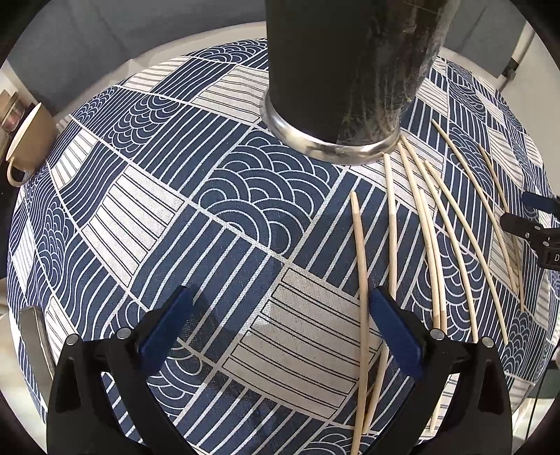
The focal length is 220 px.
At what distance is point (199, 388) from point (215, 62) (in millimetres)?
300

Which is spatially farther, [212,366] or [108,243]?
[108,243]

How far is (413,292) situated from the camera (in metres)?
0.11

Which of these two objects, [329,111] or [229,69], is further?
[229,69]

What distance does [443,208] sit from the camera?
0.409ft

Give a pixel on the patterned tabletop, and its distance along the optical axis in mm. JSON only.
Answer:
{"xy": [209, 195], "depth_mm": 131}

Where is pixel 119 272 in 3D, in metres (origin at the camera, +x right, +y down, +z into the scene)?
(-0.108, 0.031, 0.114)

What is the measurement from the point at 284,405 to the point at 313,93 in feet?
0.58

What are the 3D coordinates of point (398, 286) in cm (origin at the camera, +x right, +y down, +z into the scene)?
(7.2, 3.6, 11.3)

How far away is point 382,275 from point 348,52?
0.12m

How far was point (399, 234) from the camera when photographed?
12.3 cm

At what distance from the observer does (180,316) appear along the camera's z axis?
90 millimetres

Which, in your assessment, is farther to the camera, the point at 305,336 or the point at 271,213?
the point at 271,213

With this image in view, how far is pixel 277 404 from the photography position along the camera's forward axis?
9.2 cm

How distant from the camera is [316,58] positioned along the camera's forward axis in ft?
0.26

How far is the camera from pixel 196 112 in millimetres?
156

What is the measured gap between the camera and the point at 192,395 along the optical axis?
92 millimetres

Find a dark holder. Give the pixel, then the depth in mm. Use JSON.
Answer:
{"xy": [343, 70], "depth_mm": 79}

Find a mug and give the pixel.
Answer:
(29, 139)

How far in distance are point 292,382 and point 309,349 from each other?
0.074 feet
